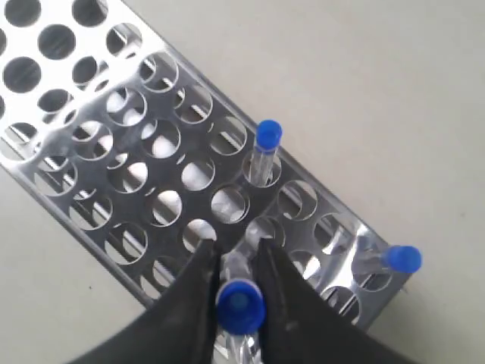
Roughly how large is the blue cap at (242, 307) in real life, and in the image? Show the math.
True span ≈ 1.2 cm
Opposite edges: (217, 307), (264, 307)
Span in pixels = 264 - 217 = 47 px
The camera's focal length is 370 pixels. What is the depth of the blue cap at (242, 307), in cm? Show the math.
Distance from the camera = focal length * true span / span in pixels = 370 * 1.2 / 47 = 9.4 cm
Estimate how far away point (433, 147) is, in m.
0.299
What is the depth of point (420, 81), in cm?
30.6
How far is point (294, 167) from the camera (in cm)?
20.2
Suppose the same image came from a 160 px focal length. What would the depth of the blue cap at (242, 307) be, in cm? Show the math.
Distance from the camera = focal length * true span / span in pixels = 160 * 1.2 / 47 = 4.1 cm
